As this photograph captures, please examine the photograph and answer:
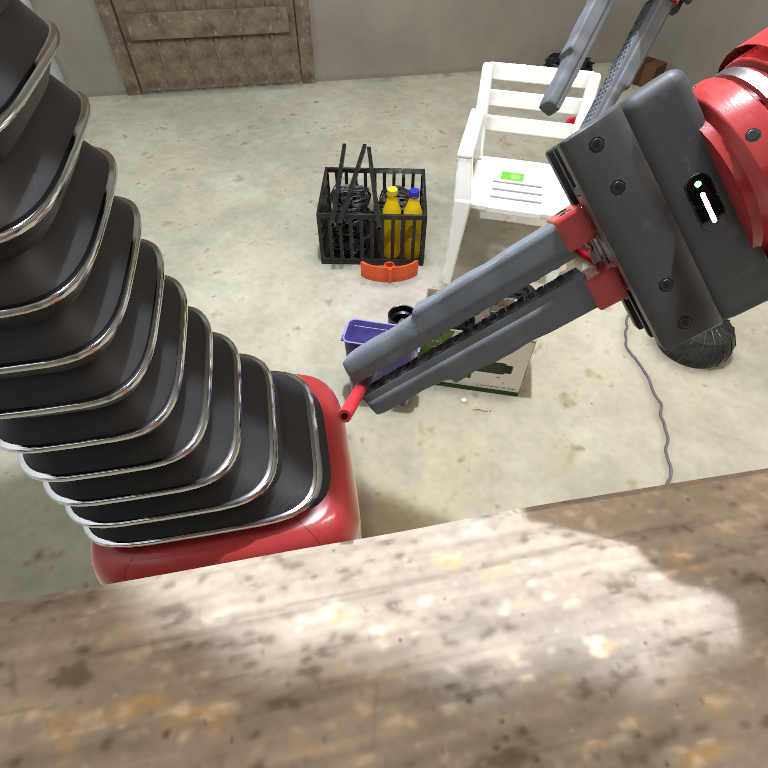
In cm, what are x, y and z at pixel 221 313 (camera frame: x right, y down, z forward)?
(-52.2, -22.6, 163.1)

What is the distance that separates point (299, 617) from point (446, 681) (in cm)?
5.8

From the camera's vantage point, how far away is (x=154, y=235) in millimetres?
1895

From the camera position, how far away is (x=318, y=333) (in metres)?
1.578

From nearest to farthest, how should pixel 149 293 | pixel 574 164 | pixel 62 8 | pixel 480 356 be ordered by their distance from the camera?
1. pixel 574 164
2. pixel 480 356
3. pixel 149 293
4. pixel 62 8

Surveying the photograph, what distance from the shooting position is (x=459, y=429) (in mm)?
1355

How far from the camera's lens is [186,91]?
271.6 cm

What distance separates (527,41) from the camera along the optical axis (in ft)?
9.360

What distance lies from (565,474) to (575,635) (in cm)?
115.6

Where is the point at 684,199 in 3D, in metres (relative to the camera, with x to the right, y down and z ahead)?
(0.096, -0.059, 0.162)

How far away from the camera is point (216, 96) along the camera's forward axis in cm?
267.9

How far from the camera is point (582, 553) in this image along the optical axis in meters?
0.209

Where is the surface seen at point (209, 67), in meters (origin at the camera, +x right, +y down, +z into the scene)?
(-0.910, -1.650, 2.648)

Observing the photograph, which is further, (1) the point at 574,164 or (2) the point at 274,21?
(2) the point at 274,21

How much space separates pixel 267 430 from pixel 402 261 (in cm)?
103.3

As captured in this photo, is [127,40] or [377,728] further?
[127,40]

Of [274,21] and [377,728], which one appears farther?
[274,21]

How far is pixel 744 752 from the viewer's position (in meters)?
0.167

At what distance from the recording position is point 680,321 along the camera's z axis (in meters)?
0.175

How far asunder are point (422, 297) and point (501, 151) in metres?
1.084

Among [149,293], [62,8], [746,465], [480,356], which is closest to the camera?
[480,356]

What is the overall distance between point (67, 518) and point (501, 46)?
10.155ft

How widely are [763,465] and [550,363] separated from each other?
58.3cm
